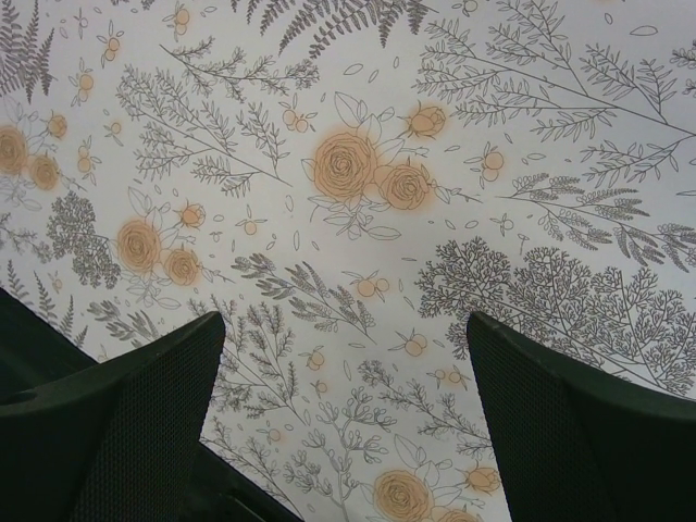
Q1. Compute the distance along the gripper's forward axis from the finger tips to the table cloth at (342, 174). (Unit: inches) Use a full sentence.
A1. The approach depth from the fingertips to the table cloth is about 5 inches.

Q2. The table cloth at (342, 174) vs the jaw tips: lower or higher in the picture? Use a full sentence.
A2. In the picture, the table cloth at (342, 174) appears higher than the jaw tips.

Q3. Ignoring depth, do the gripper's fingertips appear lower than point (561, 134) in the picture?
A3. Yes.

